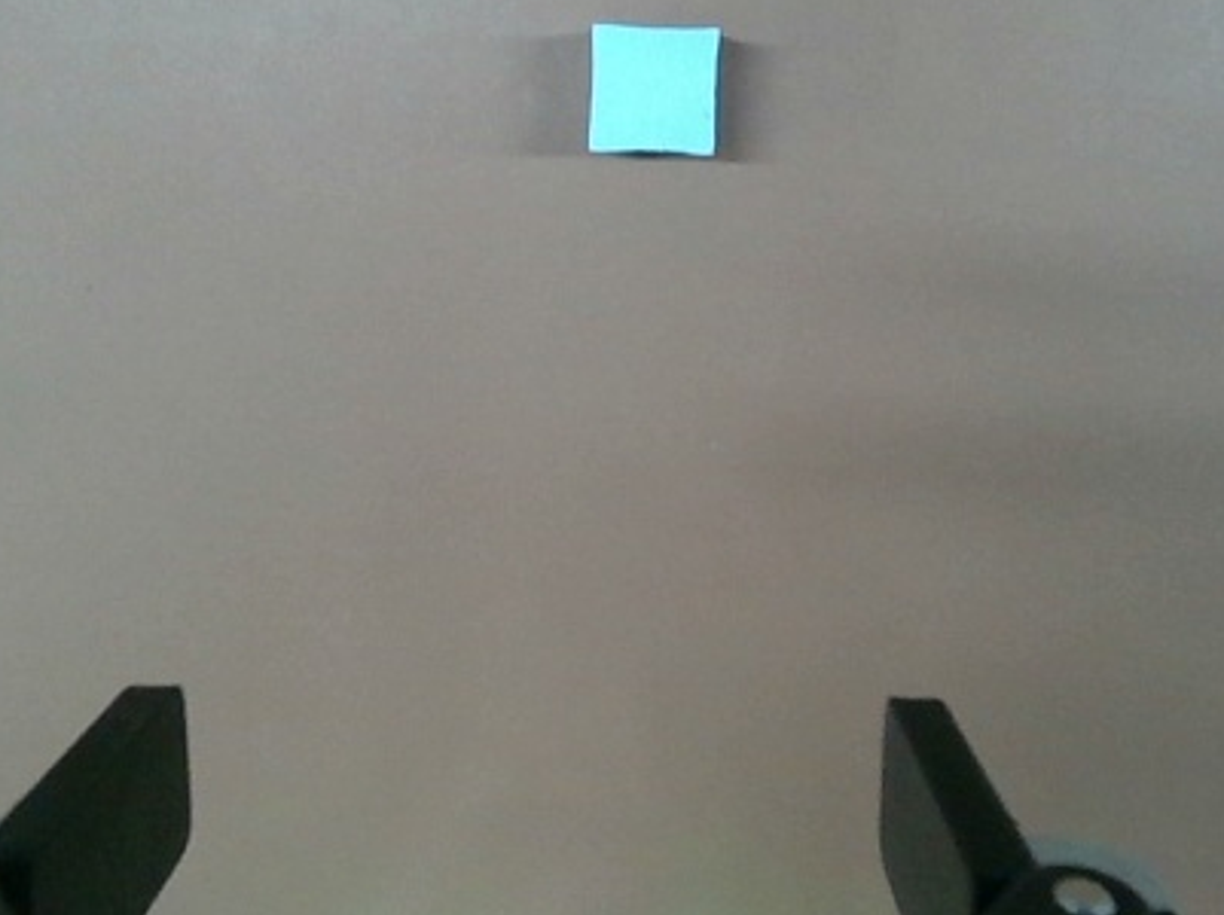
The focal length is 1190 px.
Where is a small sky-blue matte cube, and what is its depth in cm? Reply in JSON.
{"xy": [651, 68], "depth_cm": 55.3}
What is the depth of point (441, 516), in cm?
66.5
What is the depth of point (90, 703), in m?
0.698
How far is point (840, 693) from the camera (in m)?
0.671
